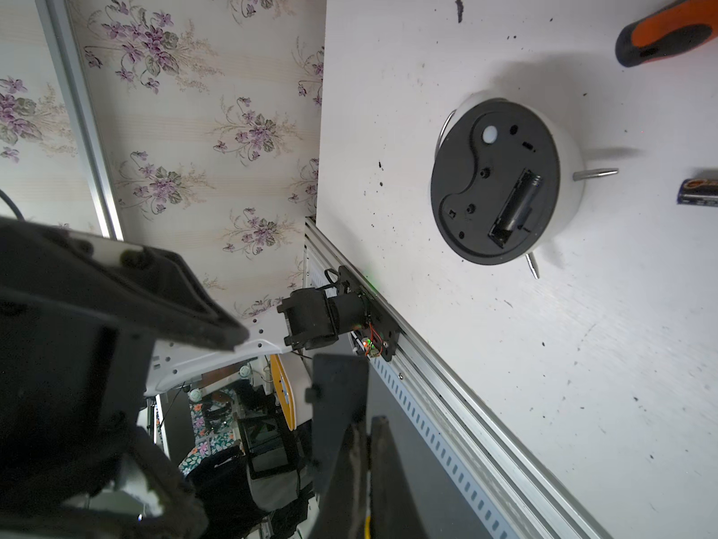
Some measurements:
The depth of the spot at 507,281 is 11.5 inches.
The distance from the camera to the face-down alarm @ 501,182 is 8.9 inches.
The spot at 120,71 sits 19.1 inches from the camera.
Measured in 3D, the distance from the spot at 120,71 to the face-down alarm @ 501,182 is 23.7 inches.
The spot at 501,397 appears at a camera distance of 12.5 inches.
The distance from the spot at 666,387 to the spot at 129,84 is 29.3 inches.
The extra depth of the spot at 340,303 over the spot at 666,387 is 11.8 inches.
